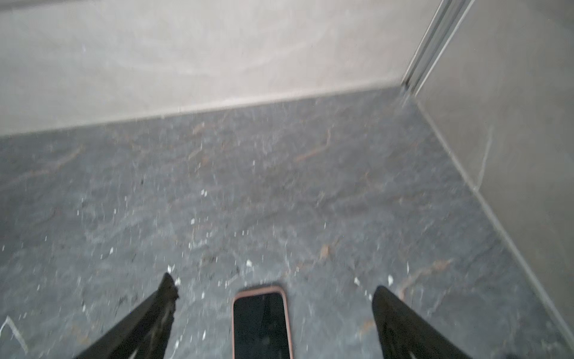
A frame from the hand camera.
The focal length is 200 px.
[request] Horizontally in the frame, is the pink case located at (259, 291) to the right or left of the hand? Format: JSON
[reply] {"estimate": "left"}
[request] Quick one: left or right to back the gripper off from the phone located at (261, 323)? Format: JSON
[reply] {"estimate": "right"}
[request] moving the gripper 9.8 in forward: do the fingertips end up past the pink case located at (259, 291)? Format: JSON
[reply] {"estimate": true}
